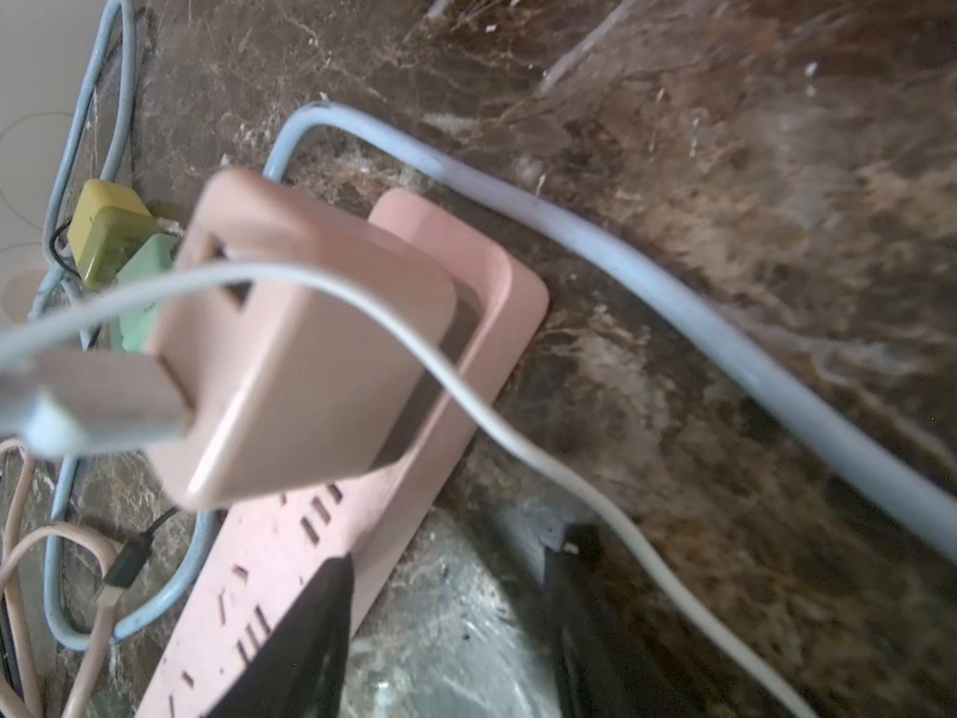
[INFO] wrist-cam vertical offset from the gripper's centerline to the pink charger at <304, 365> (centimetres): 5.7 up
[INFO] the pink charger at <304, 365> lateral offset from jaws (centimetres): 2.1 to the left
